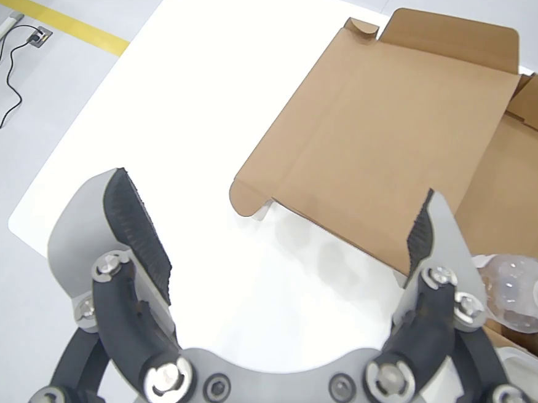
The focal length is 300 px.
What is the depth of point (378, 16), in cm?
48.3
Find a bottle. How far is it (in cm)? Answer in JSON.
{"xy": [527, 297], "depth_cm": 22.3}
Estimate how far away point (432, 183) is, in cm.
35.4
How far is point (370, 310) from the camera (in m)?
0.375
